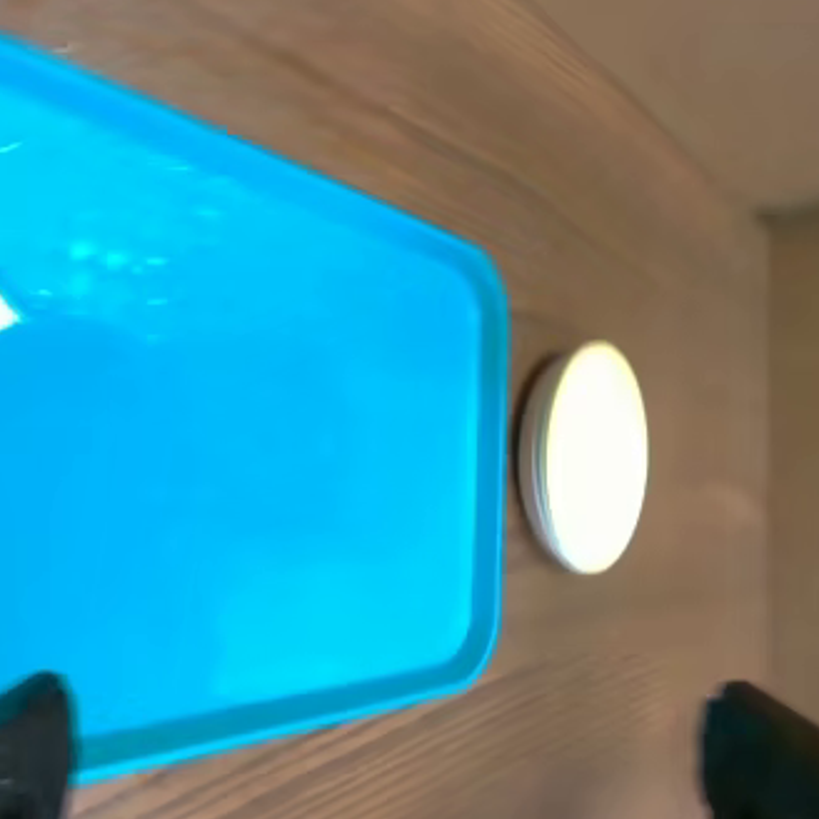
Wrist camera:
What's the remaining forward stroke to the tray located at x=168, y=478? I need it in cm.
26.9 cm
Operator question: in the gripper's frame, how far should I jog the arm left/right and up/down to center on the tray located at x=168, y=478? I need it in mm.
107 mm to the left / 122 mm down
